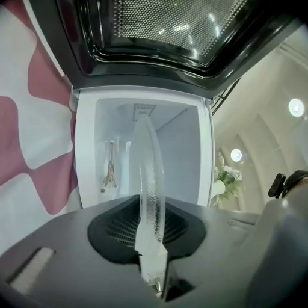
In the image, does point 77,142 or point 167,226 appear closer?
point 167,226

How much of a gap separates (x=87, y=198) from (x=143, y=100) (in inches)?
7.04

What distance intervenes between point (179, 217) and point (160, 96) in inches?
6.26

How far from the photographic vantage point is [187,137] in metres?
0.189

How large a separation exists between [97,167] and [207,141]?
19.5 cm

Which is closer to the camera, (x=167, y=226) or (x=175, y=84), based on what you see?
(x=167, y=226)

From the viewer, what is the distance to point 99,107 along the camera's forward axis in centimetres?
11.9

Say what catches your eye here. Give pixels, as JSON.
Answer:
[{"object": "glass turntable plate", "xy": [146, 158]}]

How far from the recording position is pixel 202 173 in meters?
0.159

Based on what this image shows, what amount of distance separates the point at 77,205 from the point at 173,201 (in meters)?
0.144

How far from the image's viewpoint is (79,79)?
73 millimetres

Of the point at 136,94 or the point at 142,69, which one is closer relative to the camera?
the point at 142,69

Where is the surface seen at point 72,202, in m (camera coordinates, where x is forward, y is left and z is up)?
(0.097, 0.120, -0.074)

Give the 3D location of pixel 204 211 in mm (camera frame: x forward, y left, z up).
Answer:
(68, -45, -50)

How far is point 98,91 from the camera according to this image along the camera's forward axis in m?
0.105

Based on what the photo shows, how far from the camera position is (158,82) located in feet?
0.351

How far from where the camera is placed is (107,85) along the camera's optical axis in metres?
0.098

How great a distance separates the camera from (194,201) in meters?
0.170
